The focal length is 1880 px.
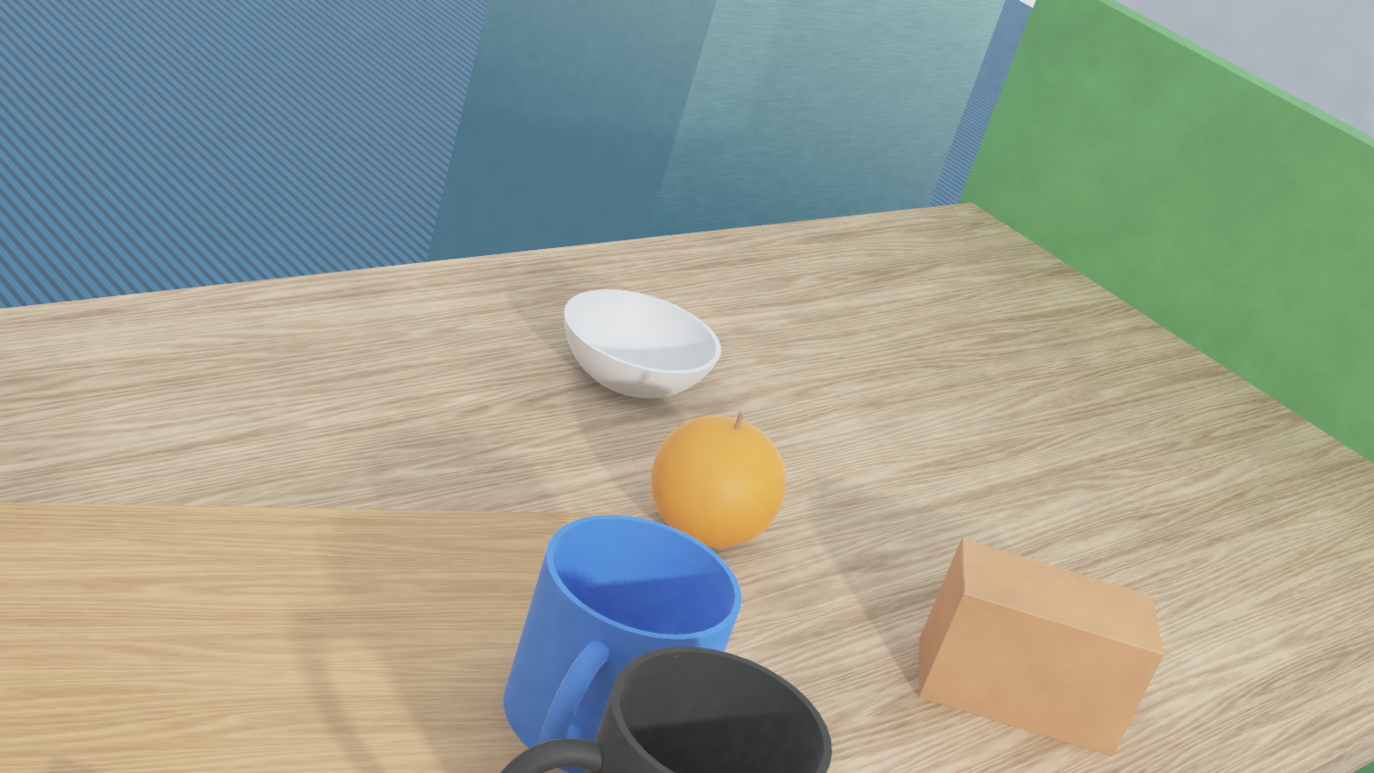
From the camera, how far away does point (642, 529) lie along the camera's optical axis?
82.1cm

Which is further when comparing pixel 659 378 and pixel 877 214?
pixel 877 214

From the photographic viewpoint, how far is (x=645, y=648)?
0.752 meters

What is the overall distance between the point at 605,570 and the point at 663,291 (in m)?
0.404

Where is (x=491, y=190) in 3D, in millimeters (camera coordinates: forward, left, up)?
(2317, 241, 241)

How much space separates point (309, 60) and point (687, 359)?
9.734ft

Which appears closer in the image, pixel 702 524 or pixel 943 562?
pixel 702 524

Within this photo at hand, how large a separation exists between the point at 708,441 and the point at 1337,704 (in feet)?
1.214

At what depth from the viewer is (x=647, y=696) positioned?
0.701 m

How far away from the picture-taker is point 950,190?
4.286m

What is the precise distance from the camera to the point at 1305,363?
1.312m

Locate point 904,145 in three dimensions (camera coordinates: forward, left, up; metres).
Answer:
(2.346, -0.271, 0.300)

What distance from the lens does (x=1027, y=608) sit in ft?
2.869

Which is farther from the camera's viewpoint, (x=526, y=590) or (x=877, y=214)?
(x=877, y=214)

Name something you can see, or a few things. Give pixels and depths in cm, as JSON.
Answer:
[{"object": "block", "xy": [1038, 647], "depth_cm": 88.0}]

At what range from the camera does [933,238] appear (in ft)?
4.644

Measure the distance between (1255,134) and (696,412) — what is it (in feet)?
1.623

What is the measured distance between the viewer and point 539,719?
30.80 inches
